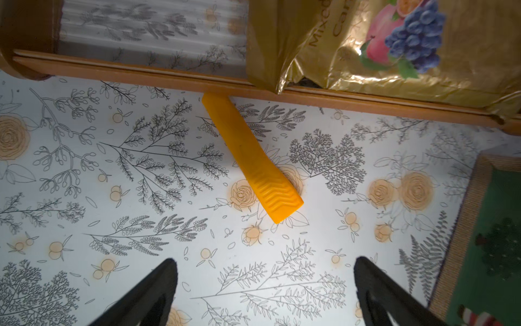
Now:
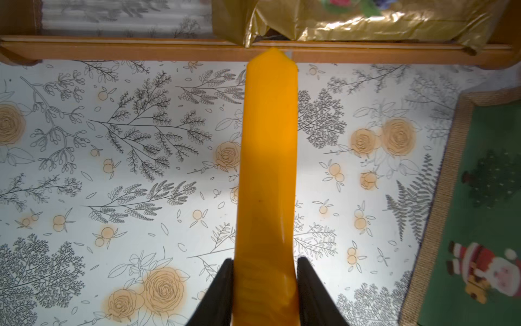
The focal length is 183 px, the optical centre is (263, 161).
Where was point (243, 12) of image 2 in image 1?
[279, 59]
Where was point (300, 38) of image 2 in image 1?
[332, 87]
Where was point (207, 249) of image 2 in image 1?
[213, 291]
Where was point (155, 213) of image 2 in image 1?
[160, 248]
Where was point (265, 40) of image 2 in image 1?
[297, 85]
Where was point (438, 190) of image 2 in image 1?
[451, 249]
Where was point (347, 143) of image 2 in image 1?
[365, 193]
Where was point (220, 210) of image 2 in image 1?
[229, 251]
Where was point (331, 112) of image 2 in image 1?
[352, 159]
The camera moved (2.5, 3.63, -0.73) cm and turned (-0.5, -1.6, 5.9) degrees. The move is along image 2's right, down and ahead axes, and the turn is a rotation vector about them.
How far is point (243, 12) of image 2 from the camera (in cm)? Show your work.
Match in image 1: (279, 59)
Lens distortion: small, but non-square pixels can throw off triangulation
Depth ≈ 14.7 cm
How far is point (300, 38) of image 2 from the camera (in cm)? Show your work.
Match in image 1: (332, 87)
Lens distortion: small, but non-square pixels can throw off triangulation
Depth ≈ 16.8 cm
